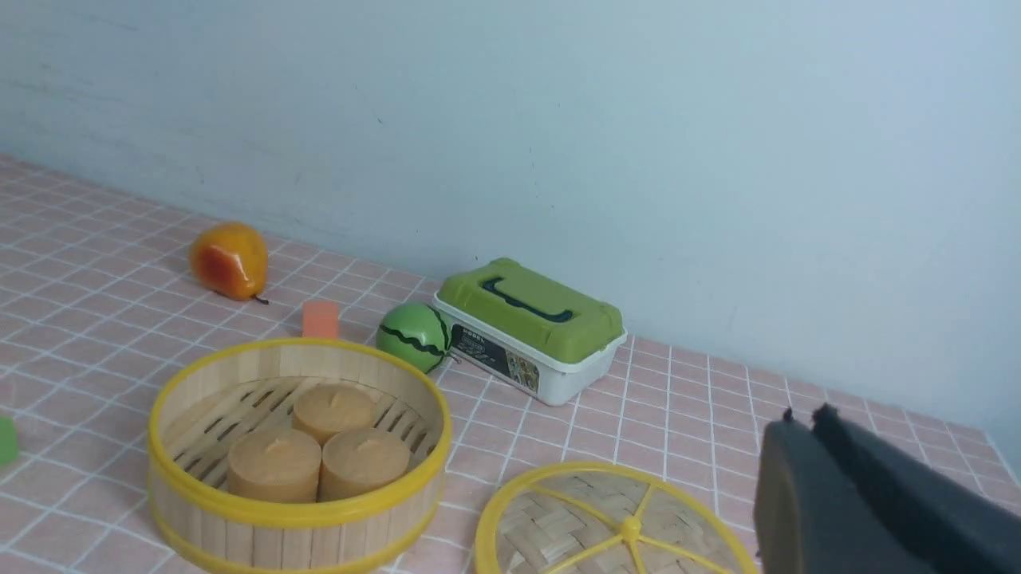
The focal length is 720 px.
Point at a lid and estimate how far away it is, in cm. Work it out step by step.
Position in the image: (565, 324)
Endpoints: (455, 274), (609, 344)
Apparent span = √((609 - 455)² + (344 - 274)²) = 169 px
True span ≈ 18.3 cm
Distance from the camera = focal length · true span / apparent span = 720 · 18.3 / 169 = 78.0 cm
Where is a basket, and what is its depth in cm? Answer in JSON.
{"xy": [232, 395], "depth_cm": 60.4}
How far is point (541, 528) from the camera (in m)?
0.551
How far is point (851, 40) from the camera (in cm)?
74.2
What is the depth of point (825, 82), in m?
0.763
